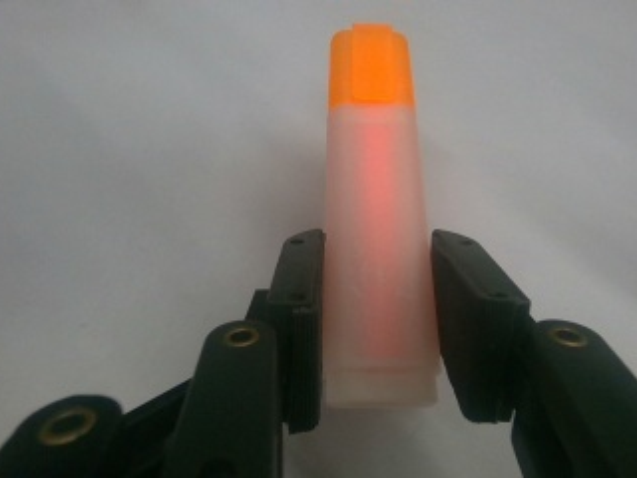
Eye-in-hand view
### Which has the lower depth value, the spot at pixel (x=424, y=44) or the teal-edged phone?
I don't see any teal-edged phone in this image.

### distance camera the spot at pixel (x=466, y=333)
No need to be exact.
7 centimetres.

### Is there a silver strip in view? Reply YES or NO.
NO.

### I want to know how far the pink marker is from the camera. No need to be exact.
9 centimetres.

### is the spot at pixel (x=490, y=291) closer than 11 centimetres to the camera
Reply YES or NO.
YES.

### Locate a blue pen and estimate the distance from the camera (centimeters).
I'd need a view that shows the blue pen, and this one doesn't.

